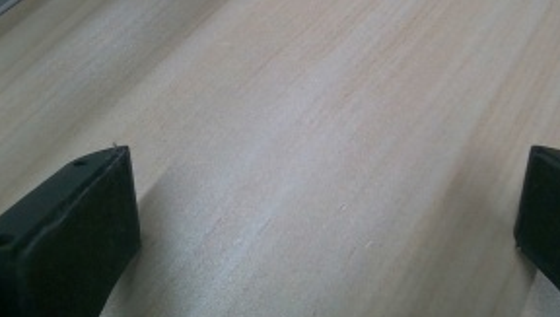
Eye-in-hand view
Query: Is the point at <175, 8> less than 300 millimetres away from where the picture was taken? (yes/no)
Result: Yes.
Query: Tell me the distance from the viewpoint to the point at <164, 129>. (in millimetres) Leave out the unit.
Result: 115
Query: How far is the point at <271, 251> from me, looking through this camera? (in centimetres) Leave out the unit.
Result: 10.3
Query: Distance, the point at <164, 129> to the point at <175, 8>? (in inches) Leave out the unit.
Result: 1.7
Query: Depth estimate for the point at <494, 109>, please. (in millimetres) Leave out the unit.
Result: 118
